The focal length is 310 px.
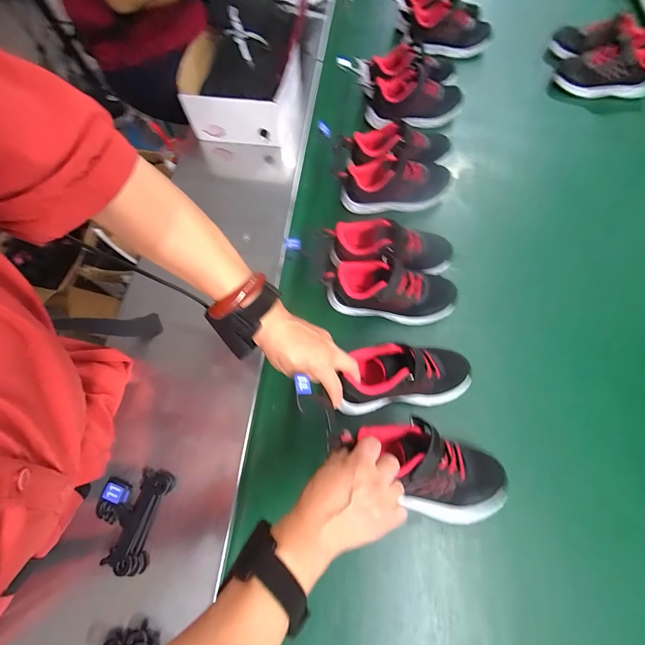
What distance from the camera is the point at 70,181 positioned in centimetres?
22.0

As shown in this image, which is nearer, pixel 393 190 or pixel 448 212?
pixel 393 190

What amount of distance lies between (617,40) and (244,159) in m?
0.804

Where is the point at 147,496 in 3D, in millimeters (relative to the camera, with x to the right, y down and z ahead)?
(-215, 212, 379)

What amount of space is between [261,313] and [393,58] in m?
0.651

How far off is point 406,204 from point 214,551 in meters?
0.638

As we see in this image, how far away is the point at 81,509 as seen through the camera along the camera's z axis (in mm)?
404

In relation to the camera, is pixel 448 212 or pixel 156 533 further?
pixel 448 212

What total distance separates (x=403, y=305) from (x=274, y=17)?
74.2 centimetres

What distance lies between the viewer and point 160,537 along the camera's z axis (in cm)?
46.3

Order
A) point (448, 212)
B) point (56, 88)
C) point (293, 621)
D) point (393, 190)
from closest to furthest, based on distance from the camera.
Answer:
1. point (56, 88)
2. point (293, 621)
3. point (393, 190)
4. point (448, 212)

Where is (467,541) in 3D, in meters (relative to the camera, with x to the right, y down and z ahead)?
(0.188, 0.282, 0.404)

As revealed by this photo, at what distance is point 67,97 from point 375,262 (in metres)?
0.361

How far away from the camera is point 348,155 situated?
1.840 ft

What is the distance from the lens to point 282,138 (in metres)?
0.592

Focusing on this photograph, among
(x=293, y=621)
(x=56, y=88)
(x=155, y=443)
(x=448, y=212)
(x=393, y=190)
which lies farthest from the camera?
(x=448, y=212)

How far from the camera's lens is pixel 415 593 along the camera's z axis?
1.224 ft

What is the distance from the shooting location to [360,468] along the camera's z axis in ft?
0.994

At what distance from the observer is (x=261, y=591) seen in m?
0.230

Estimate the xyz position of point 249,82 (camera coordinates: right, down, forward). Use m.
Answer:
(-0.142, -0.472, 0.590)

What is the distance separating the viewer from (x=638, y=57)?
0.618 m

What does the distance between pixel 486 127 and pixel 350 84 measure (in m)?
0.316

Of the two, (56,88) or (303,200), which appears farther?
(303,200)
